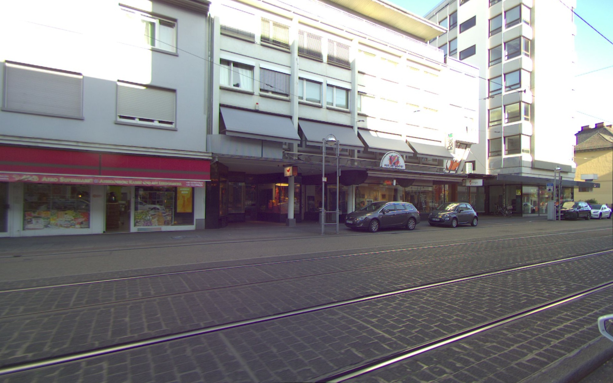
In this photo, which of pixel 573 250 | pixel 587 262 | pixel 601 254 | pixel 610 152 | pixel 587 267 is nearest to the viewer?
pixel 587 267

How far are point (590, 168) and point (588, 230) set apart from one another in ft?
137

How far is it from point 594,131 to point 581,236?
60.4 m

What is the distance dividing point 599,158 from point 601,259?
170 feet

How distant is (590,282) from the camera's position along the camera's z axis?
219 inches

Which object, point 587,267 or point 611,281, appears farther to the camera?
point 587,267

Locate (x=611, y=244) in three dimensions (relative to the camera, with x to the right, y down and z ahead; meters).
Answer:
(9.97, 1.61, 10.36)

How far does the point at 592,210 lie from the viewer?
99.8ft

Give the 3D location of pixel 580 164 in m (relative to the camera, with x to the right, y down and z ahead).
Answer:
(40.54, -4.20, 46.93)

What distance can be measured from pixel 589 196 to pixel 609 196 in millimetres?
2042

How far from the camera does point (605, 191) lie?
44.8m

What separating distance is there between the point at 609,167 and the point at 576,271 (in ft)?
175

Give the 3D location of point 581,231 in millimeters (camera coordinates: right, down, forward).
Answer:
(12846, 1698, 14815)

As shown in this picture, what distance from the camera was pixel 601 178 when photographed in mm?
45141

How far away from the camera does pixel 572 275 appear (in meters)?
6.10

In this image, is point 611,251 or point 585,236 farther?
point 585,236

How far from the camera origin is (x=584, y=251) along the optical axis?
29.6 ft

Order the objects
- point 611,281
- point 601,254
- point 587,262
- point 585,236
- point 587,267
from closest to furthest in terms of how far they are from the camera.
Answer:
point 611,281
point 587,267
point 587,262
point 601,254
point 585,236

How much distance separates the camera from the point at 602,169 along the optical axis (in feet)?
148

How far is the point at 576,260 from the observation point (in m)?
7.58

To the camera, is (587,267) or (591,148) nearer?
(587,267)

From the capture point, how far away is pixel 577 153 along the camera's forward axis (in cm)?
4726

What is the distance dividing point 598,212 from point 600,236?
25.1 m
